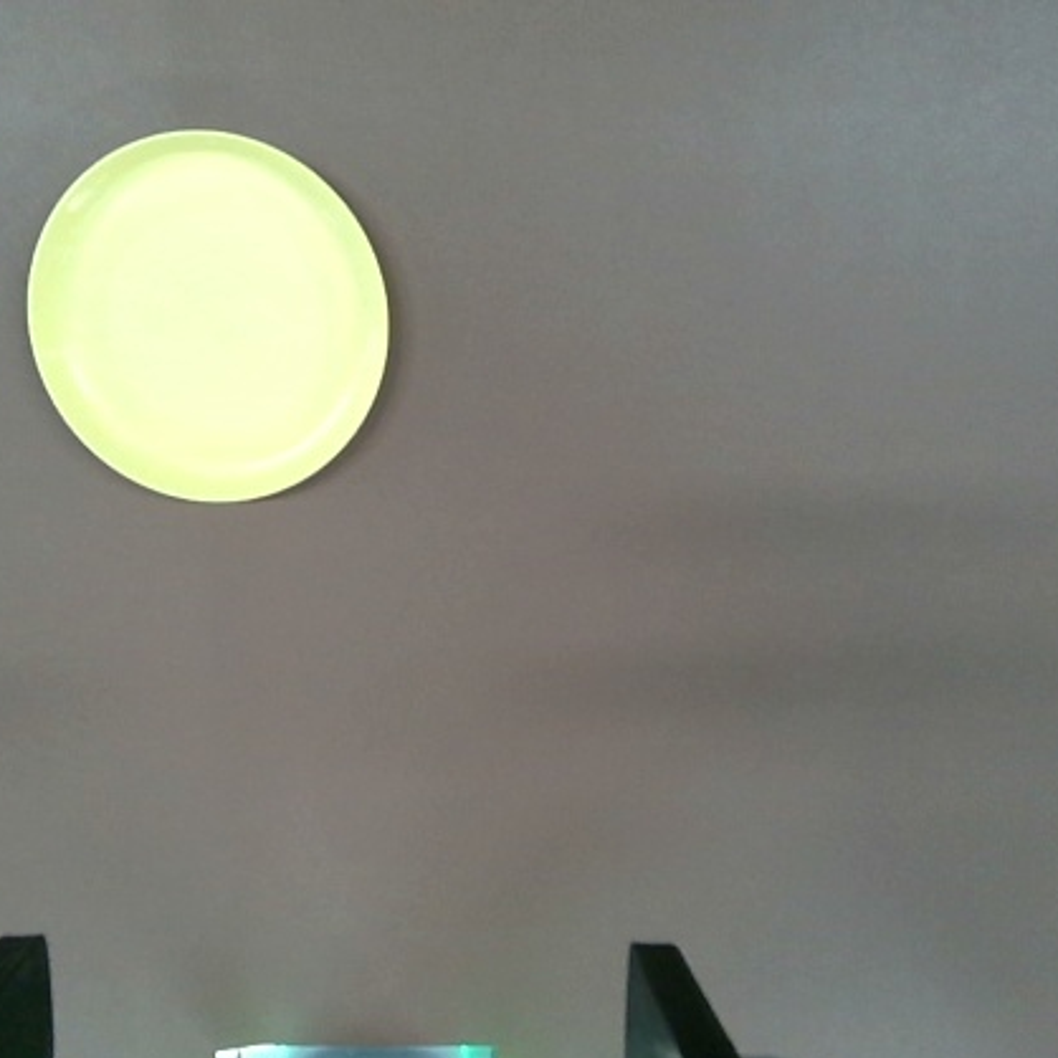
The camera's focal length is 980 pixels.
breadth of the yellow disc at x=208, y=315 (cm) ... 18.3
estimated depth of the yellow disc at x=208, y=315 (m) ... 0.512
